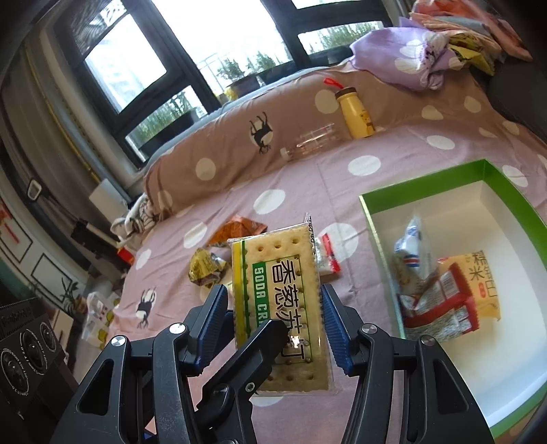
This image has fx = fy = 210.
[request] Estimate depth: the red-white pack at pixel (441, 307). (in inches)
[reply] Close to 5.2 inches.
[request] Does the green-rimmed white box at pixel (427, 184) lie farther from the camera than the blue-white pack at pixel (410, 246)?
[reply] Yes.
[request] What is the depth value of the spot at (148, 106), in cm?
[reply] I'd estimate 98.5 centimeters.
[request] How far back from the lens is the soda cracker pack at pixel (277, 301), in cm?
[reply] Roughly 12.1 centimeters from the viewpoint.
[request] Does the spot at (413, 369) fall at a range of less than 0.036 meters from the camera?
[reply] No.
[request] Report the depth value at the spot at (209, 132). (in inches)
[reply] It's roughly 22.9 inches from the lens.
